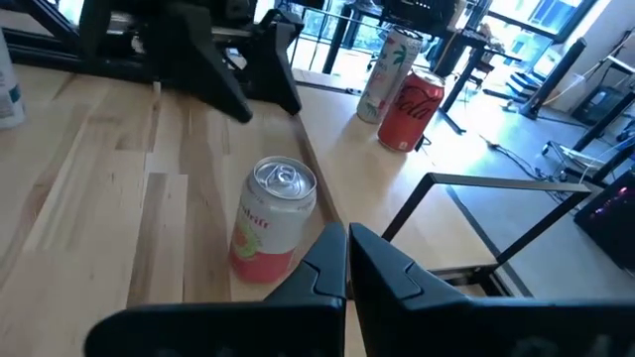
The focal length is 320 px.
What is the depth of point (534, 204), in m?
2.37
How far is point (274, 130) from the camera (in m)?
0.55
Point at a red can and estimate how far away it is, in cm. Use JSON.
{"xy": [415, 104], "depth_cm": 46.8}
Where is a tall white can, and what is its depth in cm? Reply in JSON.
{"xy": [402, 46], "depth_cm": 48.9}
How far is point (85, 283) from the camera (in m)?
0.28
